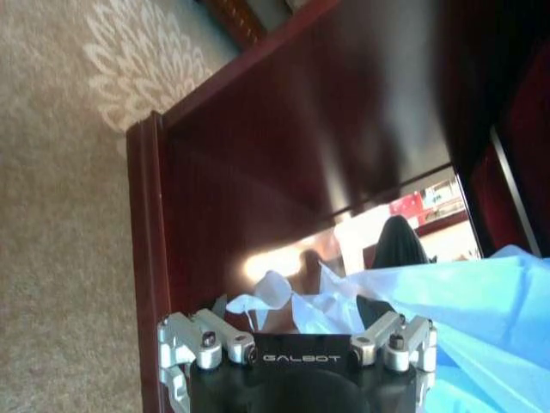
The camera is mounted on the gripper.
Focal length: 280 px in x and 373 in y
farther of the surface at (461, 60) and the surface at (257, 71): The surface at (461, 60)
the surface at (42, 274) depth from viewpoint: 34.7 centimetres
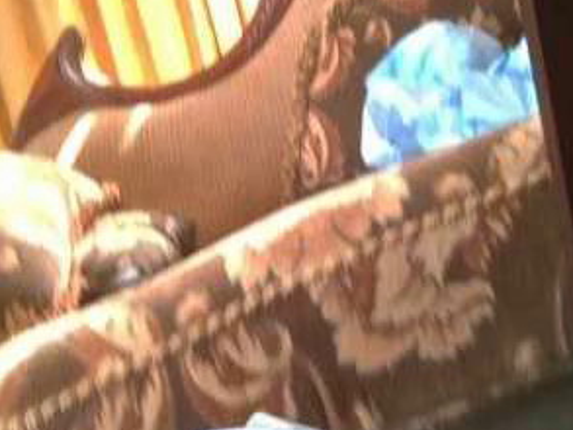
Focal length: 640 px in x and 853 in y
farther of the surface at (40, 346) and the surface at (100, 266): The surface at (100, 266)
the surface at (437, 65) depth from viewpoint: 115.3 centimetres
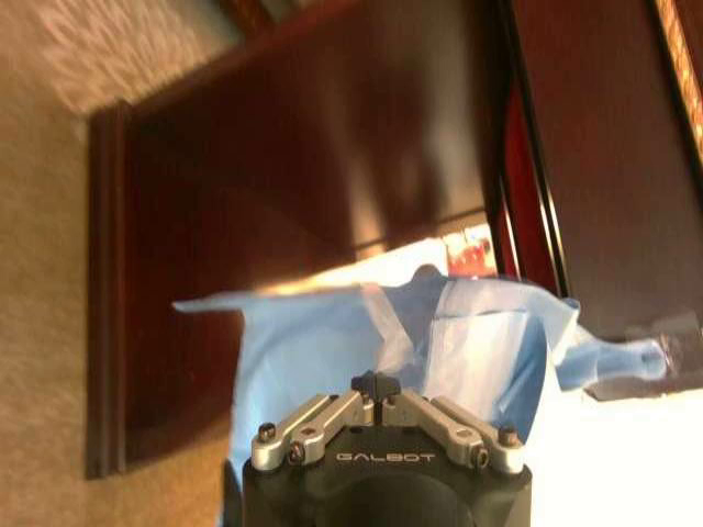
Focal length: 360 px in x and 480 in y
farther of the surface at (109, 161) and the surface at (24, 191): The surface at (109, 161)
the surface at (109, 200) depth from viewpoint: 56.2 centimetres
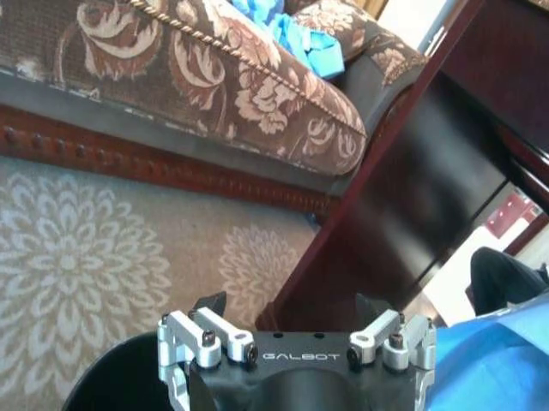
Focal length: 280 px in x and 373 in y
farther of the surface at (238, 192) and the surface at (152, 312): The surface at (238, 192)
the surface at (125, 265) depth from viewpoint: 68.1 centimetres
